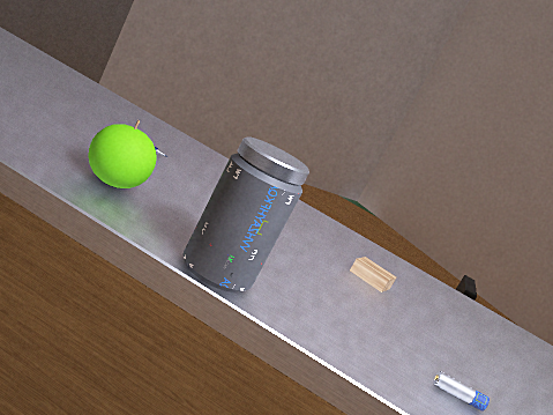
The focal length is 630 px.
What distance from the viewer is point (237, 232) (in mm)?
532

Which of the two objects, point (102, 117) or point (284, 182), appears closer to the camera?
point (284, 182)

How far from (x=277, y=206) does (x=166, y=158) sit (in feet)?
1.217

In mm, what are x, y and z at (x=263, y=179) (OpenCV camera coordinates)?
(-11, -23, 521)

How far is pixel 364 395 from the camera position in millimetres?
514

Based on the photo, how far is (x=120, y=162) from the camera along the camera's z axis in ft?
2.054

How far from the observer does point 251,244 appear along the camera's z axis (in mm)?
537

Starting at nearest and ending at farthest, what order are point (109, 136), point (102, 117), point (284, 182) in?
point (284, 182) < point (109, 136) < point (102, 117)

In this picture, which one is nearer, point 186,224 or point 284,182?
point 284,182

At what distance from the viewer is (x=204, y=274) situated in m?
0.543

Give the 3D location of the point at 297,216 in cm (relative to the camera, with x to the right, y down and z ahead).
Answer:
(3.0, 1.3, 91.8)

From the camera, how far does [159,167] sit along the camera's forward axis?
81.1 cm

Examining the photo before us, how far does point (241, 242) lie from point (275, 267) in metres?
0.146

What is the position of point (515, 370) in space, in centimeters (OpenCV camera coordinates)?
(28.3, 19.3, 74.9)

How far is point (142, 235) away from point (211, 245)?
0.260 ft

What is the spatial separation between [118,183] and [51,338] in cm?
109.8

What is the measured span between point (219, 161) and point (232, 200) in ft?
1.585

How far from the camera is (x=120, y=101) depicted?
1057 mm

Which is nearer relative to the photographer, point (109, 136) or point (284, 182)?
point (284, 182)

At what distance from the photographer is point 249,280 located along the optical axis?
0.558 meters

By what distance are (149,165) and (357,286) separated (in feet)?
0.935

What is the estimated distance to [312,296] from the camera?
2.123 ft

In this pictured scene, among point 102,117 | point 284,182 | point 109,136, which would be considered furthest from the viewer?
point 102,117
